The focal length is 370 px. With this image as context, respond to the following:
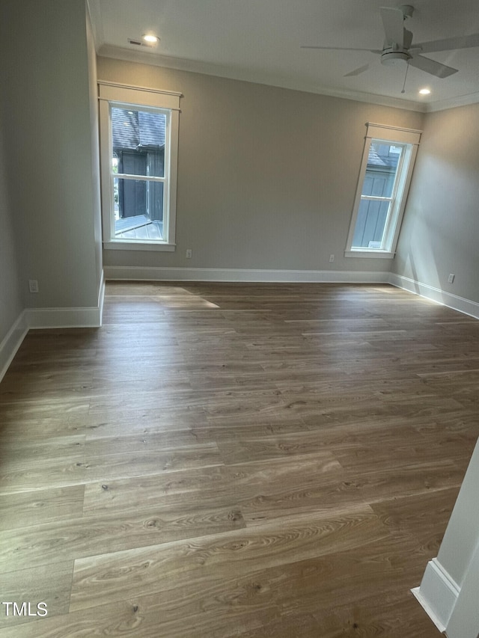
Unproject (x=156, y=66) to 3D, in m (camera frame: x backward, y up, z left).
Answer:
(-4.28, 2.94, 0.96)

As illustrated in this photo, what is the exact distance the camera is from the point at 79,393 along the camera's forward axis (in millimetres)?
2371

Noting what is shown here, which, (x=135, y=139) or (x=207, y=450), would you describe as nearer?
(x=207, y=450)

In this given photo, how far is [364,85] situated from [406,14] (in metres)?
2.09

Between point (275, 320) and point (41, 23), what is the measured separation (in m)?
3.09

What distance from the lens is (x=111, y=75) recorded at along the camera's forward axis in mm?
4184

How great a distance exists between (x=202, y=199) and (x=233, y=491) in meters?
4.04

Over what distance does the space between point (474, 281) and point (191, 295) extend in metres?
3.65

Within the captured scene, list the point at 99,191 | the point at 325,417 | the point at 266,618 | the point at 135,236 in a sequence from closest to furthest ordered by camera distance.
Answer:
the point at 266,618 → the point at 325,417 → the point at 99,191 → the point at 135,236

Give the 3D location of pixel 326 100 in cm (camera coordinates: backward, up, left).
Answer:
(-499, 296, -118)

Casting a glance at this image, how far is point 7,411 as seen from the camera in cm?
213

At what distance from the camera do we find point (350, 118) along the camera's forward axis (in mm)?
5164

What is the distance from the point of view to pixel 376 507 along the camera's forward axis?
1.70 meters

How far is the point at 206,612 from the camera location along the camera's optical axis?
121 cm

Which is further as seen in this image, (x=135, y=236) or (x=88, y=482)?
(x=135, y=236)

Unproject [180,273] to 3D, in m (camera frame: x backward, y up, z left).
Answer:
(-5.18, 0.64, 0.82)

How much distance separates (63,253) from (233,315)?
1770mm

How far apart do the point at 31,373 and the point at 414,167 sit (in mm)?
5876

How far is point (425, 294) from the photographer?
5.50 m

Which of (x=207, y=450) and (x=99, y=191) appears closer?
(x=207, y=450)

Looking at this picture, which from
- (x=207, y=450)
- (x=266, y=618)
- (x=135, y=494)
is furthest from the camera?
(x=207, y=450)

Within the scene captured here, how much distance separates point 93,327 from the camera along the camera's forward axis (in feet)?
11.2

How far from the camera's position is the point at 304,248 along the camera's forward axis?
5.61 metres
